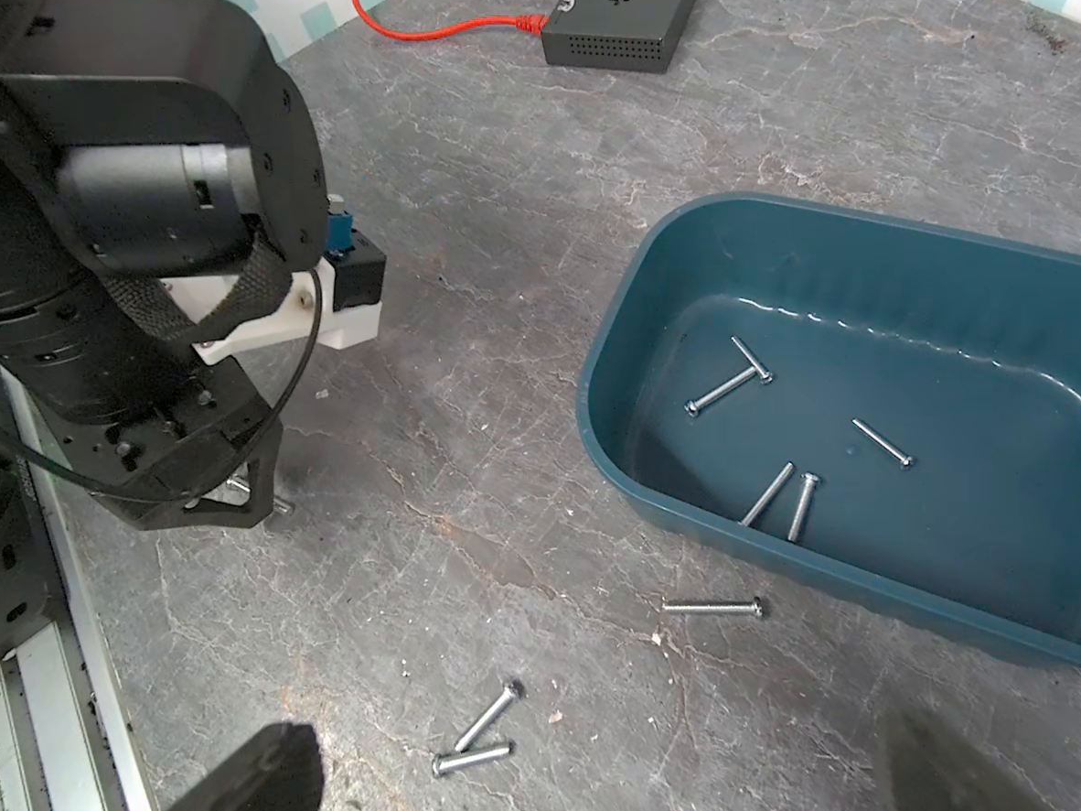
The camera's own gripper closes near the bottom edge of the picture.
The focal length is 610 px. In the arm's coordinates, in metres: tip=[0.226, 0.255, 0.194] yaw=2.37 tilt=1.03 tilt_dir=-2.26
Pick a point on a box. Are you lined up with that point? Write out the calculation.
Box: at (913, 229)
Spot straight below the gripper: (655, 809)
Gap right in the image ≈ 0.134 m
Gap up in the image ≈ 0.221 m
Image right, in the arm's axes = (cos(yaw), sin(yaw)) = (cos(2.37), sin(2.37)) = (-0.717, 0.697)
Image up, in the arm's axes = (-sin(yaw), cos(yaw)) = (-0.697, -0.717)
Move = gap right × image right + gap up × image up = 0.134 × (-0.717, 0.697) + 0.221 × (-0.697, -0.717) = (-0.250, -0.065) m
Target = tip + move = (0.226, 0.255) + (-0.250, -0.065) = (-0.024, 0.190) m
Distance to move = √((-0.250)² + (-0.065)²) = 0.258 m
Lined up (within 0.02 m)? 0.258 ≥ 0.02, so no
